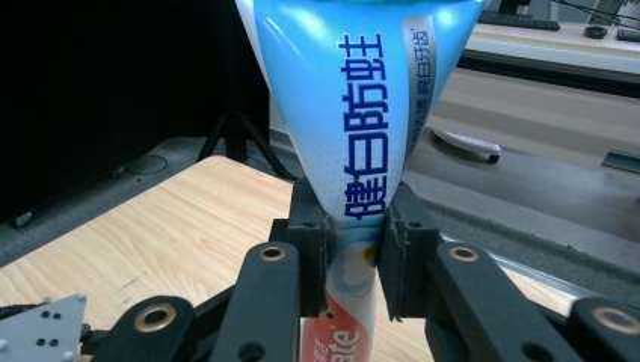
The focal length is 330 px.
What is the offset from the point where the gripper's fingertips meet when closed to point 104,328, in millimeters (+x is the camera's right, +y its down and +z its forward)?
(-234, 148, 229)

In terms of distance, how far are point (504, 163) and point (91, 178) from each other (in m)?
2.039

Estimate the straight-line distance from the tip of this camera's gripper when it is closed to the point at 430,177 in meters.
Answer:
1.670

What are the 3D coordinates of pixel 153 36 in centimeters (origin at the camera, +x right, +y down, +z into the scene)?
(-66.8, -57.9, 131.2)

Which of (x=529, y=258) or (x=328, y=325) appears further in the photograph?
(x=529, y=258)

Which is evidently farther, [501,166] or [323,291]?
[501,166]

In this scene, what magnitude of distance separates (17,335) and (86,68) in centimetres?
124.7

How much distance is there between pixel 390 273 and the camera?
83mm

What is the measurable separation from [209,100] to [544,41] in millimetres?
1463

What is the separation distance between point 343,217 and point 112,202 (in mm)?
1679

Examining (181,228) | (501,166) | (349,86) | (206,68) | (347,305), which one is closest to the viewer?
(349,86)

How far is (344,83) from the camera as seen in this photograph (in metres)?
0.071

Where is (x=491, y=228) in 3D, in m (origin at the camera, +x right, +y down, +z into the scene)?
(0.723, 0.201, 1.373)

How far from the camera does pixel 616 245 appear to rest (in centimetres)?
131.1

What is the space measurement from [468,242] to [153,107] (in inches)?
57.22

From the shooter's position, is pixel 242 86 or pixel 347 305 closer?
pixel 347 305

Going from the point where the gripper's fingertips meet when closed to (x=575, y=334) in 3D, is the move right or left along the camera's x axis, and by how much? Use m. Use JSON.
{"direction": "right", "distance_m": 0.036}

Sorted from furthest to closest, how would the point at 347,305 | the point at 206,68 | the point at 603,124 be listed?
the point at 206,68, the point at 603,124, the point at 347,305

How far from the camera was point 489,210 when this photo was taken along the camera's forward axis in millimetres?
1466

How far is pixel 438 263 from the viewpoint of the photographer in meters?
0.069

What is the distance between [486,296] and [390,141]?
0.037 metres

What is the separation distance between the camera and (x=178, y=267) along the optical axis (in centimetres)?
41.1

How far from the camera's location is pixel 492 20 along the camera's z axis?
4.474ft

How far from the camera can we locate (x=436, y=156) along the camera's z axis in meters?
1.864

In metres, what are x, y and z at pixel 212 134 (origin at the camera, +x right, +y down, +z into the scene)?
(-0.511, -0.218, 1.562)

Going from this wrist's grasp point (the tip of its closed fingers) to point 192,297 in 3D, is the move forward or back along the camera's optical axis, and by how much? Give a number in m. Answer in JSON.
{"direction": "forward", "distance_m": 0.263}

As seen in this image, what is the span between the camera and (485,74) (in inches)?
48.41
